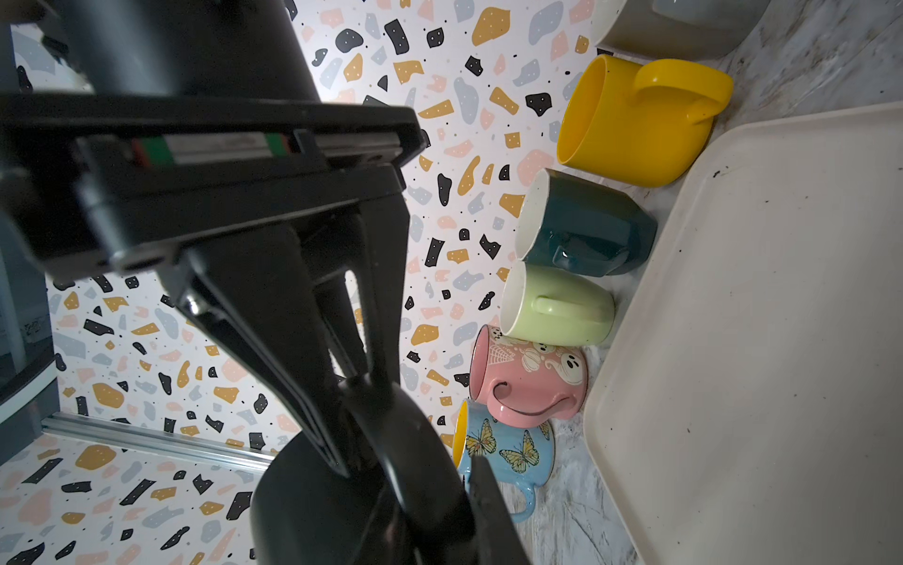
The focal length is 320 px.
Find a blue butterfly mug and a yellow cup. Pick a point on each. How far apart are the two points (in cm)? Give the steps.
Blue butterfly mug: pixel (518, 452), depth ≈ 38.2 cm
Yellow cup: pixel (641, 114), depth ≈ 24.0 cm
Gap in the image plane ≈ 31.0 cm
Depth gap = 38.2 − 24.0 = 14.2 cm
Distance = √(gap in the image plane² + depth gap²) = √(31.0² + 14.2²) = 34.1 cm
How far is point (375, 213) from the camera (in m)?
0.094
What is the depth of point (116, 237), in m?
0.056
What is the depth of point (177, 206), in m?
0.061
